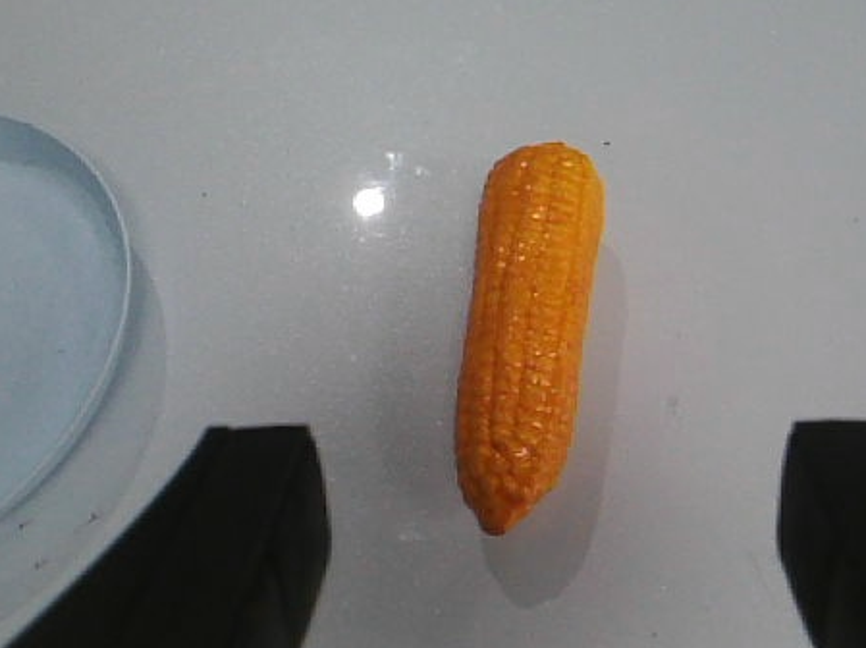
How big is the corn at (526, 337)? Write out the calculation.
Real size ≈ 13.2 cm
Endpoints: (504, 531), (550, 144)
Apparent size = √((550 − 504)² + (531 − 144)²) = 390 px
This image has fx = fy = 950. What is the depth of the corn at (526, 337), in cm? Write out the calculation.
Distance = focal length × real size / apparent size = 950 × 13.2 / 390 = 32.2 cm
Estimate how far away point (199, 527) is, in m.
0.093
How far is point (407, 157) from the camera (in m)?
0.386
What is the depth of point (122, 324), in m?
0.342
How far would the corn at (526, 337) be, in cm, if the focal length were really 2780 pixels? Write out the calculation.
Distance = focal length × real size / apparent size = 2780 × 13.2 / 390 = 94.1 cm
